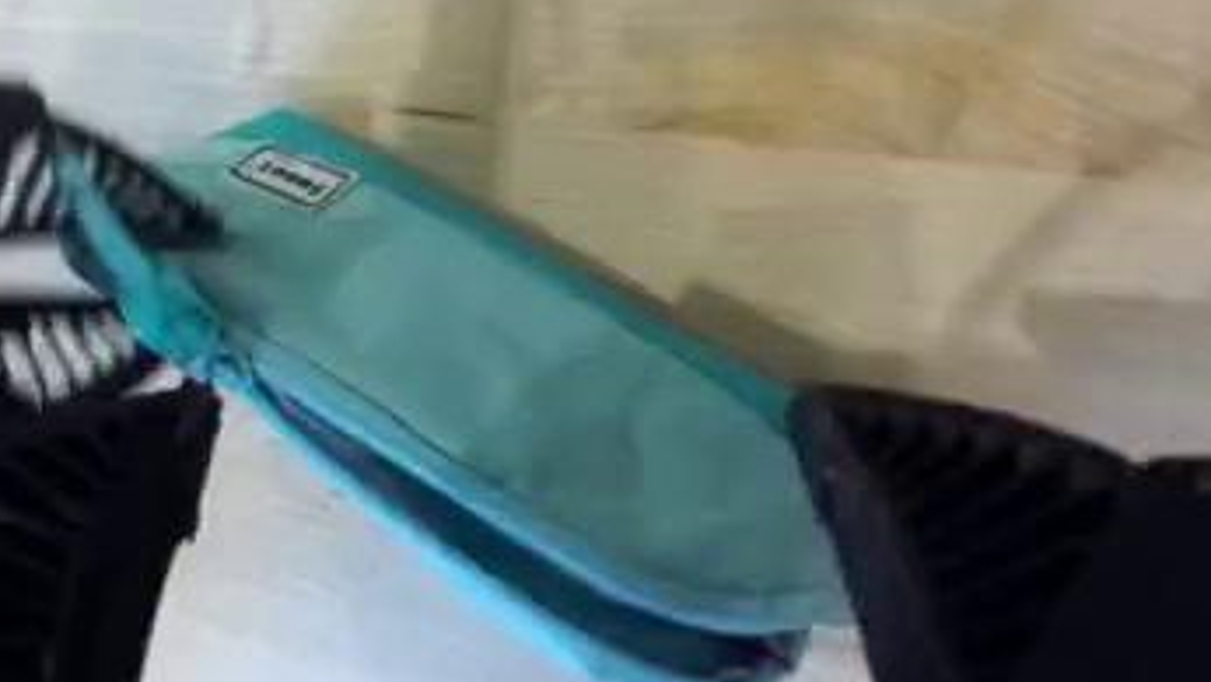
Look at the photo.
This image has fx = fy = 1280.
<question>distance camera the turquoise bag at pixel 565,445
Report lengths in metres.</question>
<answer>About 0.302 metres</answer>
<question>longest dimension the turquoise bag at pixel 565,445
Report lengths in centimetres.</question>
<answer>About 20.9 centimetres</answer>
